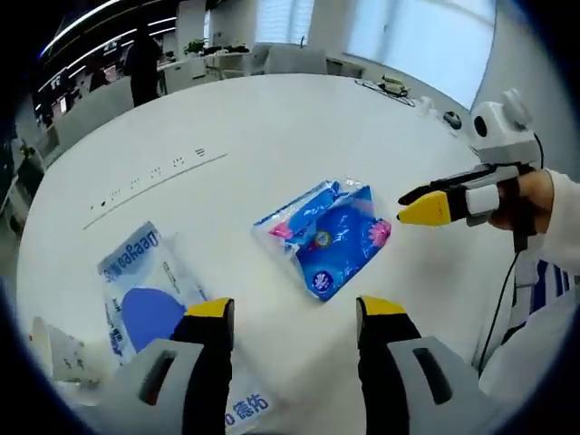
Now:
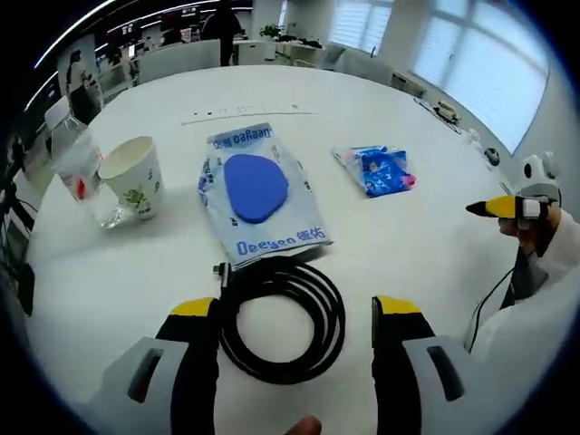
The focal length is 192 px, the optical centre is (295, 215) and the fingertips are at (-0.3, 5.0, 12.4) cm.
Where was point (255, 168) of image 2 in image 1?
[153, 309]
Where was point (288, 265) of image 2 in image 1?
out of view
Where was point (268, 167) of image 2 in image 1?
[167, 304]
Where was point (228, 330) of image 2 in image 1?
out of view
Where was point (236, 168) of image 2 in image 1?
[135, 314]
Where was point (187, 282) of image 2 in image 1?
out of view
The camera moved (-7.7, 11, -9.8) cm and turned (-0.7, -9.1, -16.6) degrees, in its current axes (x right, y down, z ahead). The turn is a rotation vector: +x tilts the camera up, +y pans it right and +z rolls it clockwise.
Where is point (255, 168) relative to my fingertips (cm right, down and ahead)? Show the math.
In image 1: (153, 309)
Lens distortion: too large to triangulate
Depth by eye ≈ 23.8 cm
Right of the camera ≈ -5.2 cm
Down from the camera ≈ -6.1 cm
From the fingertips = (right, down, depth) − fingertips = (-5.2, -6.1, 23.8) − (-0.3, 5.0, 12.4) = (-4.9, -11.1, 11.4) cm
Between the fingers? no
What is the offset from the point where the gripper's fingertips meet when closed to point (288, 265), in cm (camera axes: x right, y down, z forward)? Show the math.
In image 1: out of view, so can't triangulate
Depth by eye ≈ 16.4 cm
Right of the camera ≈ -0.6 cm
Down from the camera ≈ 4.5 cm
From the fingertips = (right, down, depth) − fingertips = (-0.6, 4.5, 16.4) − (-0.3, 5.0, 12.4) = (-0.3, -0.5, 4.0) cm
Between the fingers? no
